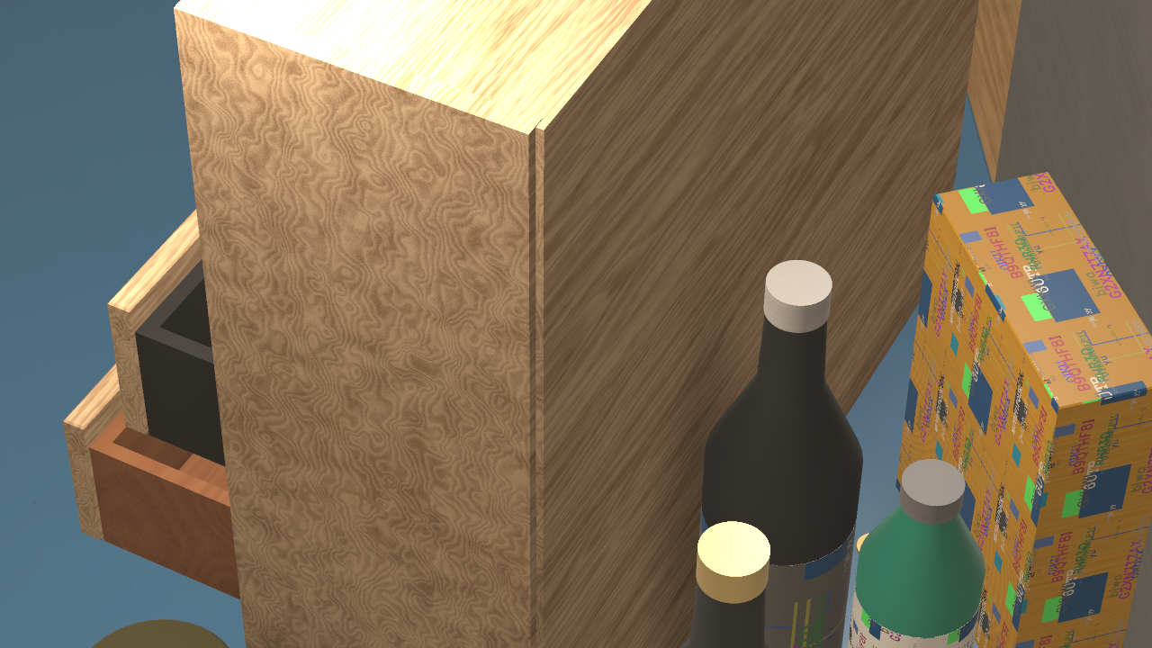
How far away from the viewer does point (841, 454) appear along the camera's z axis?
1355 mm

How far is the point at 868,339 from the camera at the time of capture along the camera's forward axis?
164.2 cm

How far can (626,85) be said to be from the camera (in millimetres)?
1142

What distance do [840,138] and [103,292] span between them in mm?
505

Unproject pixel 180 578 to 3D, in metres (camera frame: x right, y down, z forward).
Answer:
(-0.215, 0.138, 1.565)

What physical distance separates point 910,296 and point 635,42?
0.60 metres

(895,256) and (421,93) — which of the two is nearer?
(421,93)

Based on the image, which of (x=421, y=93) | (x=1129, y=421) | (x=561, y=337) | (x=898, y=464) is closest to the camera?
(x=421, y=93)

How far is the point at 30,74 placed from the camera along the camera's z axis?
1.87 m

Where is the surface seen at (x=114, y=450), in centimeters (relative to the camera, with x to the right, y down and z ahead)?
(-22.3, 6.1, 139.2)

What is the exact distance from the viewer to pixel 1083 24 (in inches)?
96.13

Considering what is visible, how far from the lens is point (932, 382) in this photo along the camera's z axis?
1520mm

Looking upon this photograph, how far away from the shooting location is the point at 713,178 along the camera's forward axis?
128.2cm

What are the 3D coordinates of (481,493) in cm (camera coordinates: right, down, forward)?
(-4.0, 7.3, 123.2)

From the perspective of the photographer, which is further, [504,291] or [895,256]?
[895,256]

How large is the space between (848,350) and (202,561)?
0.40m

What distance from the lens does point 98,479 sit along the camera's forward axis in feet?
4.62

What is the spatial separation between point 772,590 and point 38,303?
54.6cm

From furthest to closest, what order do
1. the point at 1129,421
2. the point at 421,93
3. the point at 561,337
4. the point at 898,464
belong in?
the point at 898,464
the point at 1129,421
the point at 561,337
the point at 421,93

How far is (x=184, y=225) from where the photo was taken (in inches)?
52.84

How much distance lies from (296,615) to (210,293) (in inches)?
7.87

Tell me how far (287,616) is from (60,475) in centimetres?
29.6
